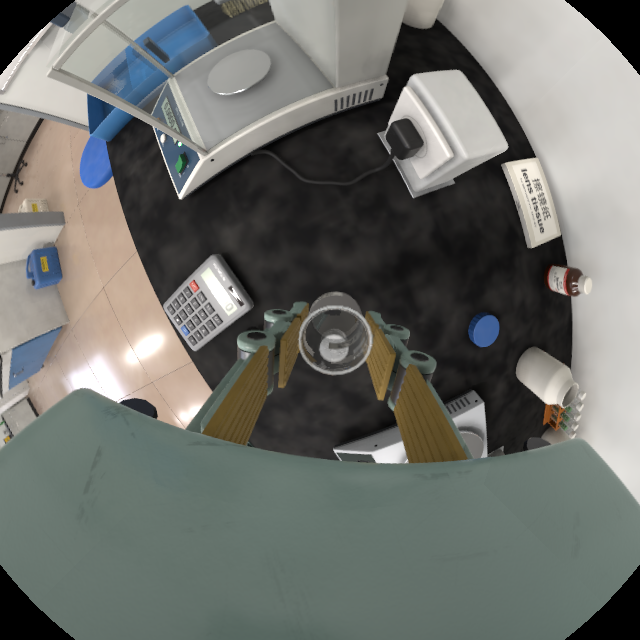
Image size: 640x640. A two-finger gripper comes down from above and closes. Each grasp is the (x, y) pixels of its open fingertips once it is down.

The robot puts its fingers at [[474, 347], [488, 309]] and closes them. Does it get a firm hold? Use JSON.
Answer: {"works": true}

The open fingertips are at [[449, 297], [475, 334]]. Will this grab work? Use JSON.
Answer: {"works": false, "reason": "finger_hits_object"}

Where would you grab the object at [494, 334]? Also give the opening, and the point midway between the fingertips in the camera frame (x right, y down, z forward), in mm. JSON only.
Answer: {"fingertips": [[470, 348], [492, 308]], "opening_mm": 77, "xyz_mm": [269, 14, 341]}

